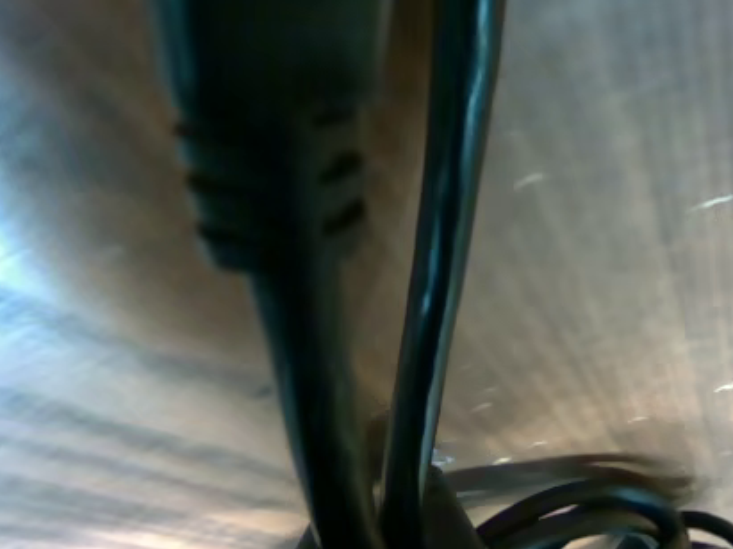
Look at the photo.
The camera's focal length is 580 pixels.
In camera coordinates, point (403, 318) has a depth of 6.9 centimeters.
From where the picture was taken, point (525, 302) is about 7.2 centimeters away.
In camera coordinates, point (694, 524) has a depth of 13.8 centimeters.
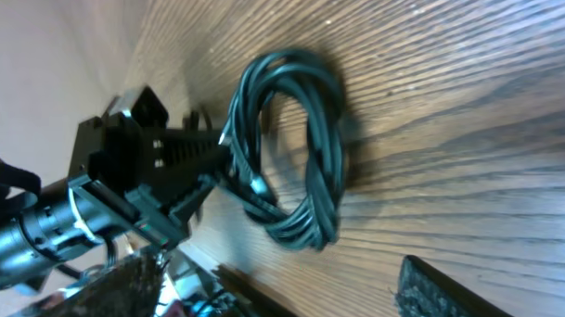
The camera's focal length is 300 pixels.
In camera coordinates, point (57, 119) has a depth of 76.8 centimeters.
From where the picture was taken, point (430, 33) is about 10.9 centimeters away.
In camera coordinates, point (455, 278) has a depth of 14.4 centimeters.
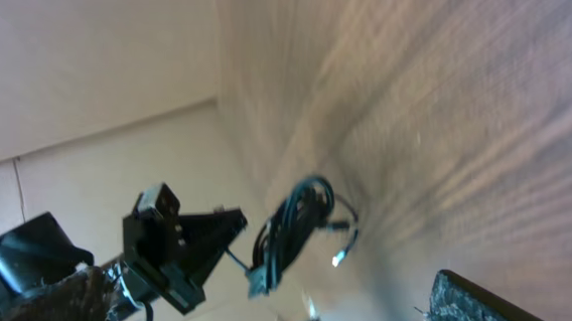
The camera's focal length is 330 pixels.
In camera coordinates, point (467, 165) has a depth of 24.3 centimeters.
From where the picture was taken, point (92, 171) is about 99.7 centimeters away.
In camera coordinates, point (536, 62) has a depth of 17.8 centimeters.
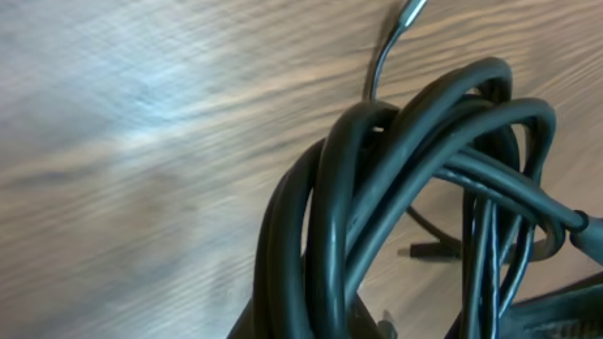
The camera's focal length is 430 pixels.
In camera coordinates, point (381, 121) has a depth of 8.7 centimeters.
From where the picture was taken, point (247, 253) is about 25.2 centimeters away.
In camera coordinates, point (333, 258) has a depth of 7.2 centimeters.
